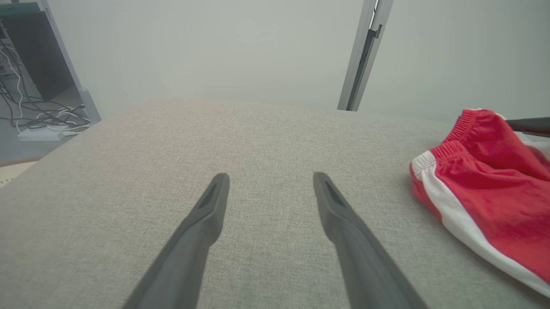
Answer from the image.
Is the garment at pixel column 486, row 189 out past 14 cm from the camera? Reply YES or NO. YES.
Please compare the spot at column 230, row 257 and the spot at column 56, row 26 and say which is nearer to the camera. The spot at column 230, row 257.
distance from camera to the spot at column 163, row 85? 75.9 cm.
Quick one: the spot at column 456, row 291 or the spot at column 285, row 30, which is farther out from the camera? The spot at column 285, row 30.
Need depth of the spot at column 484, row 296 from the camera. 15.3 cm.
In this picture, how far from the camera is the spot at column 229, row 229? 18.8 cm.
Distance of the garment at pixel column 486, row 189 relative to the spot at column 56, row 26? 113.8 cm.
